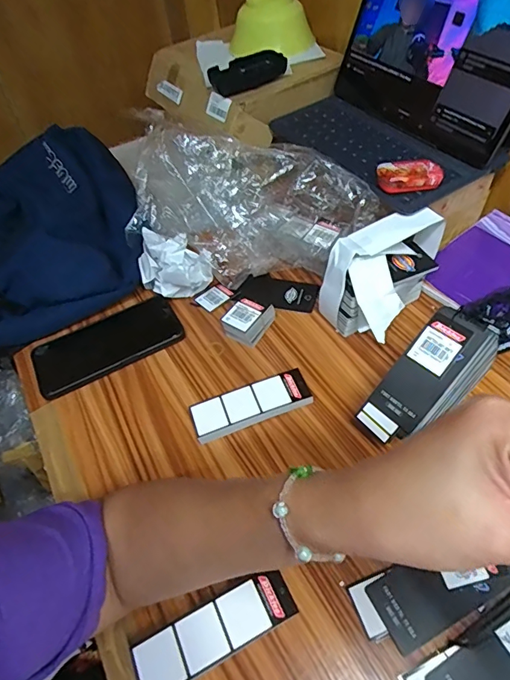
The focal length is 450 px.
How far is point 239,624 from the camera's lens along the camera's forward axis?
33.7cm

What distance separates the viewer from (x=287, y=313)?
542 millimetres

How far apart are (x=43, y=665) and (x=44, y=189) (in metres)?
0.555

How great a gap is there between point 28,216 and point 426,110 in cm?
54.8

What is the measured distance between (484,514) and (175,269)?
16.15 inches

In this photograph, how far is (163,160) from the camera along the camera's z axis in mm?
538

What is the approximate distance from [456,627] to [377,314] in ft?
0.863

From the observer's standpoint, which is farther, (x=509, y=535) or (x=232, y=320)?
(x=232, y=320)

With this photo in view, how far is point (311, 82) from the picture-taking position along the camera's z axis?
2.121ft

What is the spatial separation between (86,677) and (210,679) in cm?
20.3

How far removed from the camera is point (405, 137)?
57.0 cm

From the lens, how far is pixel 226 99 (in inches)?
24.10

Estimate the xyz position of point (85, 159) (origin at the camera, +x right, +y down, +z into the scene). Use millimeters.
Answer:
(-273, -291, 711)

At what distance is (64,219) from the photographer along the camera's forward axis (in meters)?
0.595

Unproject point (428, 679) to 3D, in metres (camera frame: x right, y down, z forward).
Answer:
(0.120, 0.233, 0.322)

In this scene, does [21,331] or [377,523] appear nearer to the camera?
[377,523]

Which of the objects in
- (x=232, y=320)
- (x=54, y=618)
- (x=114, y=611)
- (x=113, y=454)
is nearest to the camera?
(x=54, y=618)

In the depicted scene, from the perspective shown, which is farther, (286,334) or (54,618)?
(286,334)

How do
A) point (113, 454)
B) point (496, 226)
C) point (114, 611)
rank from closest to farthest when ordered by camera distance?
point (114, 611) < point (113, 454) < point (496, 226)

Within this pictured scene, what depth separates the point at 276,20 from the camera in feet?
2.204

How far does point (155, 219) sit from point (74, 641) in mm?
434

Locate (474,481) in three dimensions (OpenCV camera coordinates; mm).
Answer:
(82, 53, 171)

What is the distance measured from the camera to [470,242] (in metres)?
0.576
